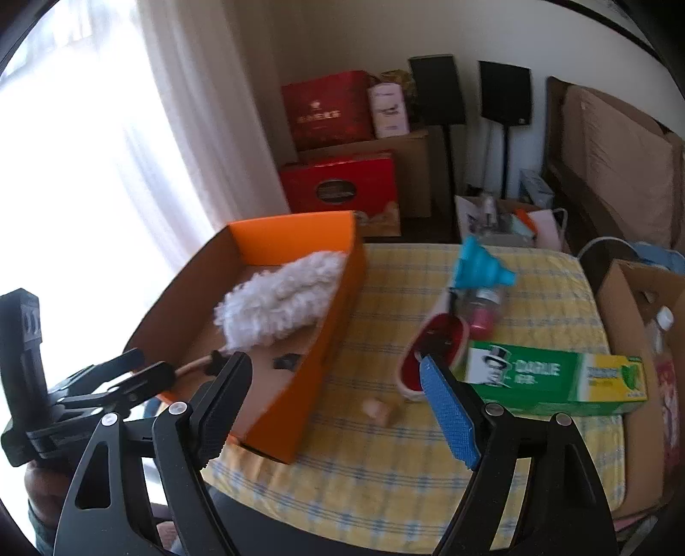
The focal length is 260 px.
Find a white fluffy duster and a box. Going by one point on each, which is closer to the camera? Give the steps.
White fluffy duster: pixel (267, 307), depth ≈ 30.3 cm
Box: pixel (177, 331), depth ≈ 33.8 cm
Comparison: 30.3 < 33.8
Closer to the camera: white fluffy duster
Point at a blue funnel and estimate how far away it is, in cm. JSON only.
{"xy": [479, 269], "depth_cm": 25.9}
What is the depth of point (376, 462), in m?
0.198
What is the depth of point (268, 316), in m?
0.299
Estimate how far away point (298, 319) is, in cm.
30.1
